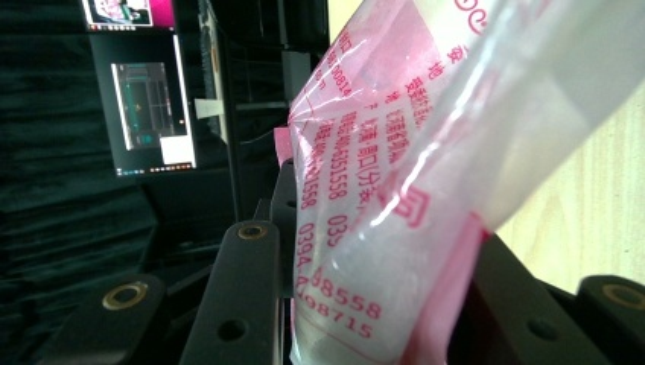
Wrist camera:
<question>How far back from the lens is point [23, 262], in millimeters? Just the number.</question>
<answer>2419</answer>
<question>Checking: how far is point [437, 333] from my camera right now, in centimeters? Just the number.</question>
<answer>6.2</answer>
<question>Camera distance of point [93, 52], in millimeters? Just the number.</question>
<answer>1829</answer>
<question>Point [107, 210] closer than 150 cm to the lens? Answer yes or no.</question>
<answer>No</answer>
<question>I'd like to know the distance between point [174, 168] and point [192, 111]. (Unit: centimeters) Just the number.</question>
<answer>36.6</answer>
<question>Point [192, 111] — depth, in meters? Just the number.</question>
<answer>1.999</answer>
